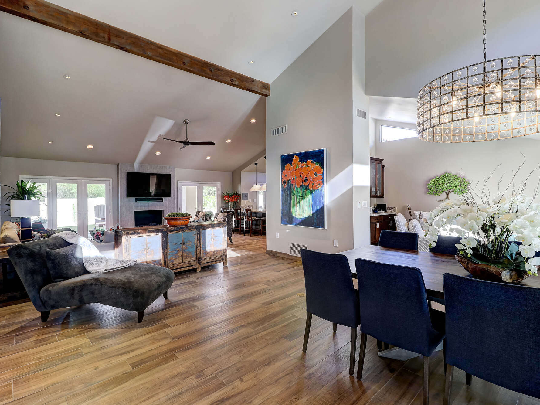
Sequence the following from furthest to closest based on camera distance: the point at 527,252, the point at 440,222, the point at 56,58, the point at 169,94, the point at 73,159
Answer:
the point at 73,159
the point at 169,94
the point at 56,58
the point at 440,222
the point at 527,252

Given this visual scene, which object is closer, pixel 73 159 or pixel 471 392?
pixel 471 392

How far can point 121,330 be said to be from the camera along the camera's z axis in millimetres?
2869

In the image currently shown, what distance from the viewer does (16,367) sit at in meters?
2.26

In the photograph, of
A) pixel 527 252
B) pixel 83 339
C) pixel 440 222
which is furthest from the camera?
pixel 83 339

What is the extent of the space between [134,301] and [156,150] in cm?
618

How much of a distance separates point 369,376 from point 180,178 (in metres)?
9.07

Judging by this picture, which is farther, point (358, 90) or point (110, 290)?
point (358, 90)

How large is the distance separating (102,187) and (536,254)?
955 centimetres

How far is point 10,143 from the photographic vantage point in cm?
648

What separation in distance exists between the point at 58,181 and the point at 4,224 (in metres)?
3.15

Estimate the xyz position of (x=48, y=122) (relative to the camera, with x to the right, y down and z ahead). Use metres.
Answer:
(-4.68, -1.69, 5.97)

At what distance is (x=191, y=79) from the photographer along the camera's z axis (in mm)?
5523

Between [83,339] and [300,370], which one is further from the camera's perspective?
[83,339]

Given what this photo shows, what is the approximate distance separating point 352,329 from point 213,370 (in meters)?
1.13

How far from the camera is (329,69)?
519 cm

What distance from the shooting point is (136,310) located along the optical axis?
2.98 metres

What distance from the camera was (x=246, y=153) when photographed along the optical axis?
10.1m

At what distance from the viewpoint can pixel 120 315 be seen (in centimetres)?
325

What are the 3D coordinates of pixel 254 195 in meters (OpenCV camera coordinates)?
(-0.64, -0.28, 11.96)

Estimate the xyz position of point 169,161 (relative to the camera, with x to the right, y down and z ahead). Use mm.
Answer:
(-3279, -1337, 9212)

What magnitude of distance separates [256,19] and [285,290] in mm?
4224

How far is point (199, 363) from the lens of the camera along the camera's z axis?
2300 mm
